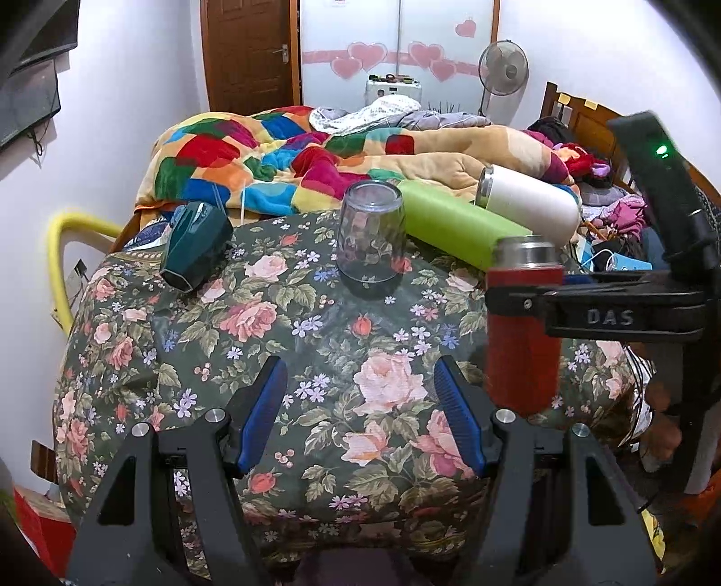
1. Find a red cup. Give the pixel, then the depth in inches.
(522, 333), 6.0 inches
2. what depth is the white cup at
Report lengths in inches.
11.2 inches
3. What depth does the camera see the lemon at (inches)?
Not visible
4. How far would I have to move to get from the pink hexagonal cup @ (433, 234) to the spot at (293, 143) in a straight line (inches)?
Can't see any pink hexagonal cup
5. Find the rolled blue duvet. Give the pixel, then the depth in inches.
Not in frame
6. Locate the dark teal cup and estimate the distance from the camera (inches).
(194, 248), 10.0 inches
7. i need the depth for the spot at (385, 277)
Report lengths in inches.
11.4 inches
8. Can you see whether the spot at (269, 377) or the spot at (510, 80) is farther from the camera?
The spot at (510, 80)
